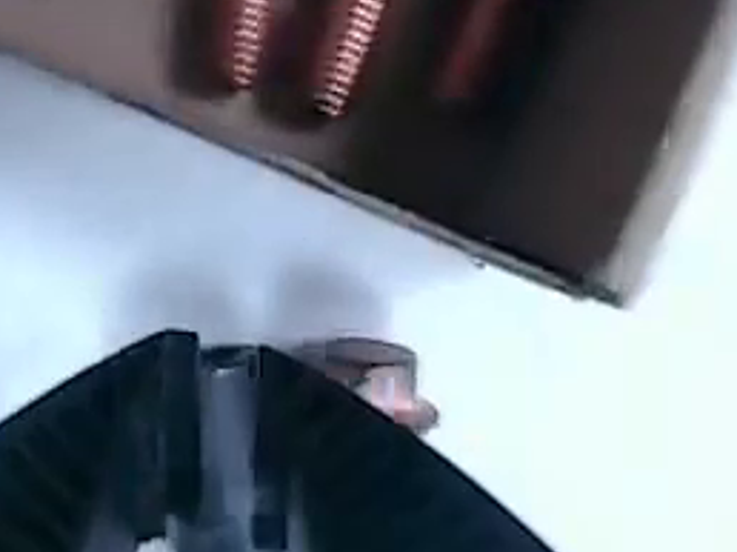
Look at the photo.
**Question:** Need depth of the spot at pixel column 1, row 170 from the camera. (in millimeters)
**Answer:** 177

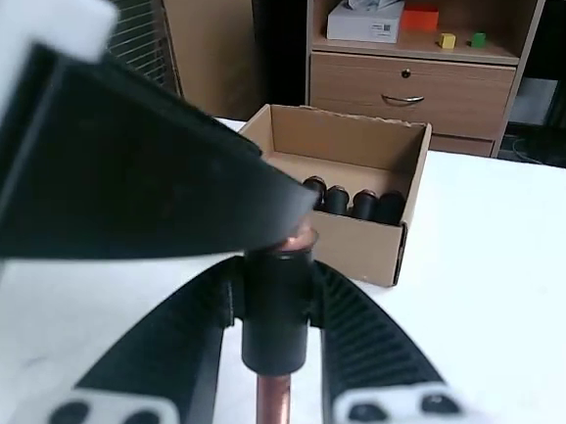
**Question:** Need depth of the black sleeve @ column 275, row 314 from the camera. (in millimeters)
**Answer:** 122

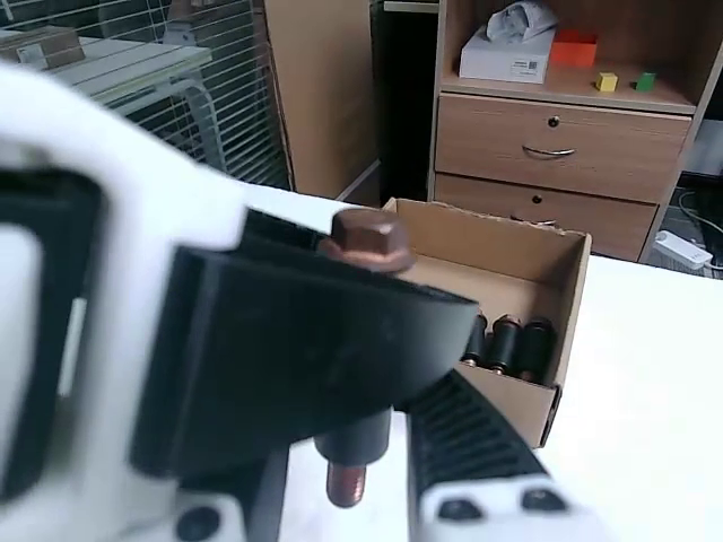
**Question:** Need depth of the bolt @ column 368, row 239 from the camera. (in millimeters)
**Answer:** 98

